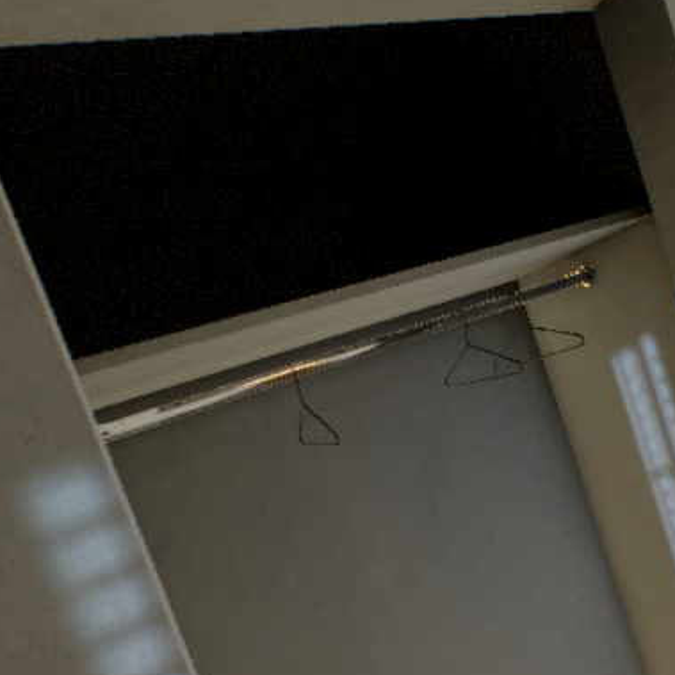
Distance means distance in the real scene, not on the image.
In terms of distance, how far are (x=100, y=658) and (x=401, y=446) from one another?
95 centimetres

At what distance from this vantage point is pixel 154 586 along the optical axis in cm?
50

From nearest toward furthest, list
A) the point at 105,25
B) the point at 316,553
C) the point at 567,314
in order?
the point at 105,25, the point at 316,553, the point at 567,314

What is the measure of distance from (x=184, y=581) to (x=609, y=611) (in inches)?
45.3

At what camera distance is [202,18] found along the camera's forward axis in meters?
0.73

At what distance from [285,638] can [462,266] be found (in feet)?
2.82

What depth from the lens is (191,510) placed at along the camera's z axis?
118 centimetres

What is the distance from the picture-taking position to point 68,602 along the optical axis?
475 millimetres

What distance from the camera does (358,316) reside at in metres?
1.13

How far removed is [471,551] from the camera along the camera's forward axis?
1348 millimetres

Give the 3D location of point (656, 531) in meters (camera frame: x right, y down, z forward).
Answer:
(0.80, 0.49, 1.29)

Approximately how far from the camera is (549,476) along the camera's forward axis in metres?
1.46

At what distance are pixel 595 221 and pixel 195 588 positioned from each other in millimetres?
1072

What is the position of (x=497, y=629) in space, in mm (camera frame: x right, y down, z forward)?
(408, 747, 1326)

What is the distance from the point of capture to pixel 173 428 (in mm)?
1201

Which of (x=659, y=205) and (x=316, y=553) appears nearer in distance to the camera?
(x=659, y=205)

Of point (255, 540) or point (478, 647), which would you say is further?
point (478, 647)

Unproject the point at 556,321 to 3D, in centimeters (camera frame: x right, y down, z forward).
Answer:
(57, -3, 145)

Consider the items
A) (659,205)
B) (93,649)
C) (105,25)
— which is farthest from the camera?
(659,205)

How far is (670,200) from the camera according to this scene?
92 cm

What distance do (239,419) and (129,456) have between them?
0.75 ft

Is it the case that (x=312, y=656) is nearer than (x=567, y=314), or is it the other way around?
(x=312, y=656)

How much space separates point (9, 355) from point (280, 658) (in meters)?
0.95
